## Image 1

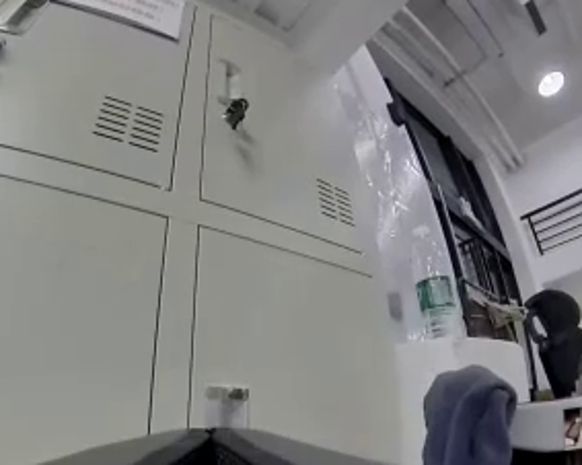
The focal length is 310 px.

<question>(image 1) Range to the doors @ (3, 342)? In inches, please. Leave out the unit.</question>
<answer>5.5</answer>
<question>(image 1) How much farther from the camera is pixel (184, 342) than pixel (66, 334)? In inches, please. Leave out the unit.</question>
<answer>2.3</answer>
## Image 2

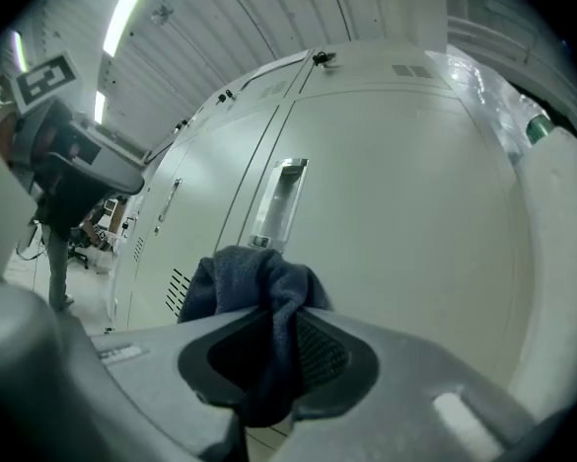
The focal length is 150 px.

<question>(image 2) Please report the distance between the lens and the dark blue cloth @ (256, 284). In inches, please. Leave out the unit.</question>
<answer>4.2</answer>
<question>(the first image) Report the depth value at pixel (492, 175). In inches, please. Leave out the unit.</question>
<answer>192.4</answer>
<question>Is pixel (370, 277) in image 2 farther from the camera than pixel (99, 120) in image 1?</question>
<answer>no</answer>
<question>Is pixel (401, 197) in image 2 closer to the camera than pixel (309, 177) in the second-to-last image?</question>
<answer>yes</answer>
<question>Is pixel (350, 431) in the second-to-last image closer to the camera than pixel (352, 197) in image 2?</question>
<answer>no</answer>
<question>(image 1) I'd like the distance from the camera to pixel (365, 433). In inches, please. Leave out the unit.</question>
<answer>12.6</answer>
